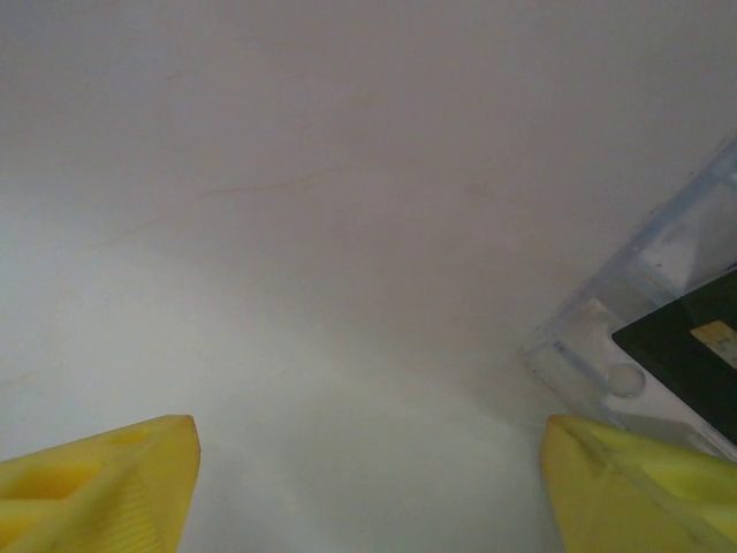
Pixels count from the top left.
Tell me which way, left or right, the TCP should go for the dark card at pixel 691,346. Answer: right
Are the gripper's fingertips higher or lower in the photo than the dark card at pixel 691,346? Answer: lower
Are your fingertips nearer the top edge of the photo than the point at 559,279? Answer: no
